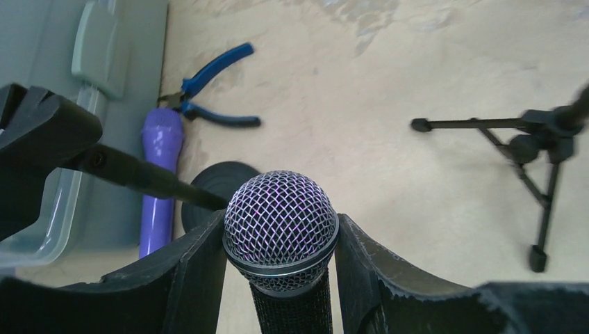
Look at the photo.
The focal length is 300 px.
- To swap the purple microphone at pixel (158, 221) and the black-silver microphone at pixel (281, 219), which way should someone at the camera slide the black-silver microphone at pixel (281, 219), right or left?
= left
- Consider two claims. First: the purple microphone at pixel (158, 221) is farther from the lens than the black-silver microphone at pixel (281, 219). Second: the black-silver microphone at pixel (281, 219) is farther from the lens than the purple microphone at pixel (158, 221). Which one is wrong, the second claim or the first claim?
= the second claim
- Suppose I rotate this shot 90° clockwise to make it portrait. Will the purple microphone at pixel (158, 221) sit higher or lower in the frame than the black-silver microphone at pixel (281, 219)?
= higher
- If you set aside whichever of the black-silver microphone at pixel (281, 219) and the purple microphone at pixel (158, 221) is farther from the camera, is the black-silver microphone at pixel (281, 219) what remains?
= yes
